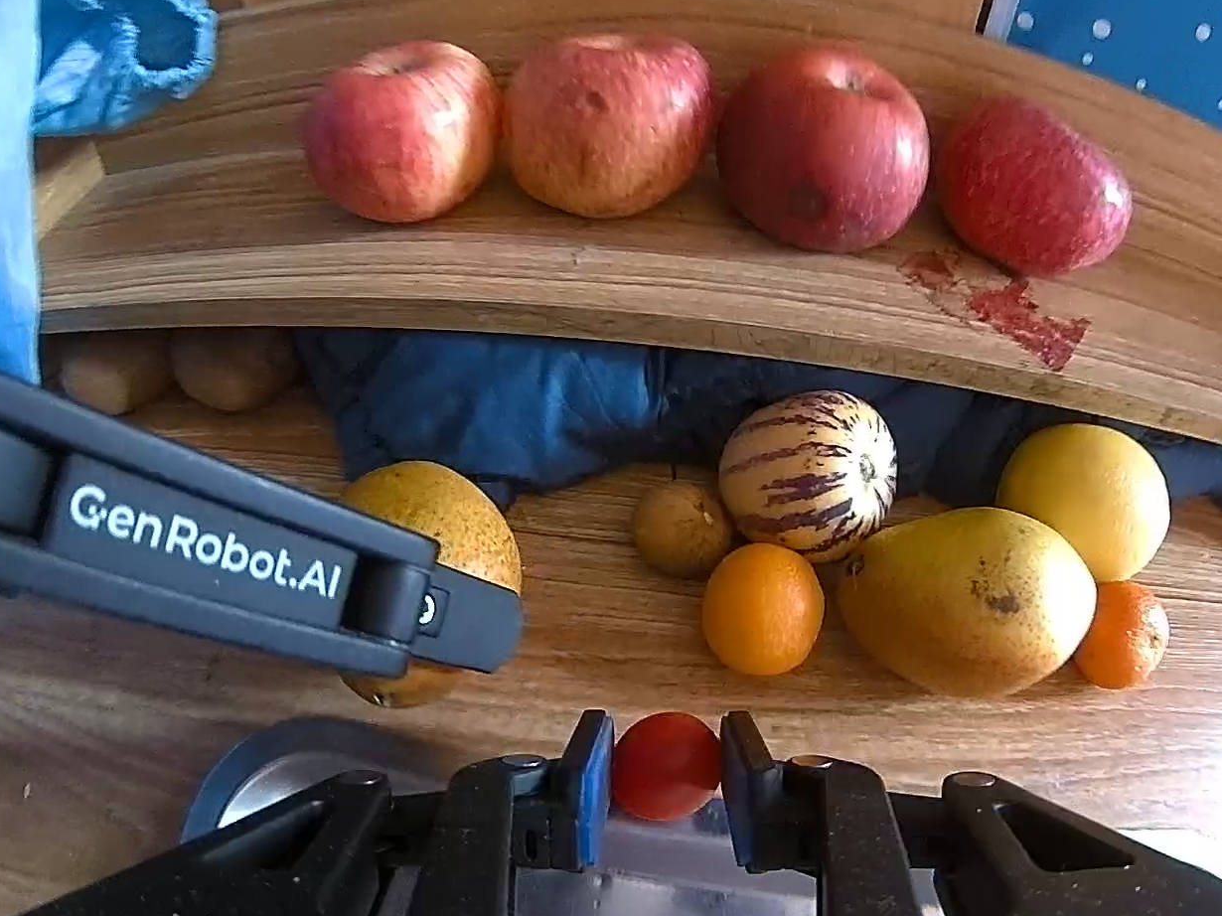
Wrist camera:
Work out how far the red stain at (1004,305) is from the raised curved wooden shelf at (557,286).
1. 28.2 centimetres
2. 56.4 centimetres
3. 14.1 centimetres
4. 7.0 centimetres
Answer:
3
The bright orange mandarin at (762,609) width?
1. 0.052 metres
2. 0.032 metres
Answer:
2
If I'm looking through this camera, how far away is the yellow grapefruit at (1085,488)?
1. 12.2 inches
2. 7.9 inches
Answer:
2
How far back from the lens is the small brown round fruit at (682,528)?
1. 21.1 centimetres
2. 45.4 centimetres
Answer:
1
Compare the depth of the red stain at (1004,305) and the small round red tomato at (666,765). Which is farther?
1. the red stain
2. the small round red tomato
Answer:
1
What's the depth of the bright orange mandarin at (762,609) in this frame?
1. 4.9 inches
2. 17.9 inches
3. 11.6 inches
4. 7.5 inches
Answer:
4
